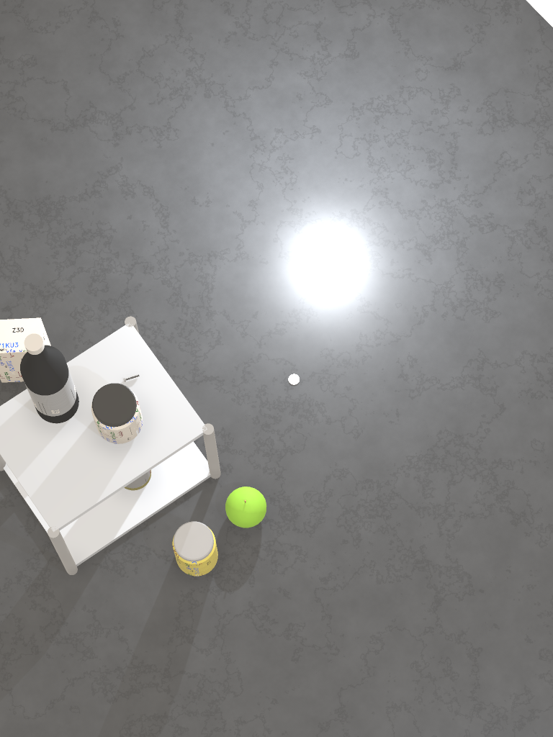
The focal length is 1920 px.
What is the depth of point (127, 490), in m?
3.537
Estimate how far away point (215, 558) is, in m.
3.464
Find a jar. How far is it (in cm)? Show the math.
Location: (195, 548)
Edges: (175, 554), (215, 543)
Size in the image = √((215 − 175)² + (554 − 543)²) = 41 px
Physical size ≈ 7.4 cm
Distance = focal length × physical size / size in the image = 1920 × 7.4 / 41 = 346.5 cm
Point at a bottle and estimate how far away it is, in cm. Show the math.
Location: (48, 381)
Edges: (26, 386), (68, 369)
Size in the image = √((68 − 26)² + (386 − 369)²) = 45 px
Physical size ≈ 7.4 cm
Distance = focal length × physical size / size in the image = 1920 × 7.4 / 45 = 315.7 cm
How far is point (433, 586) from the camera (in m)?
3.481
